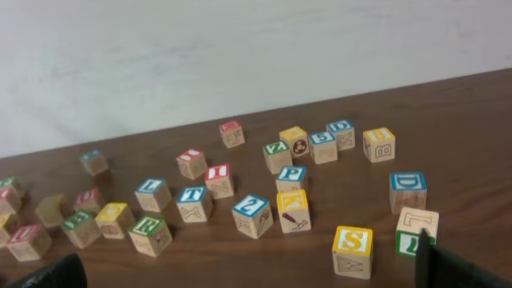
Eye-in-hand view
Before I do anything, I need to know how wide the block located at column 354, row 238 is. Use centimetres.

3.1

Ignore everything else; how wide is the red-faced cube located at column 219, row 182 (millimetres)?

31

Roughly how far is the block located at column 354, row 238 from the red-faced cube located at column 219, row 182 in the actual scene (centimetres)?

18.1

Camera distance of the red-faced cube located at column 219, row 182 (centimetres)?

40.3

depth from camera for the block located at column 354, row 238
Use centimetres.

27.7

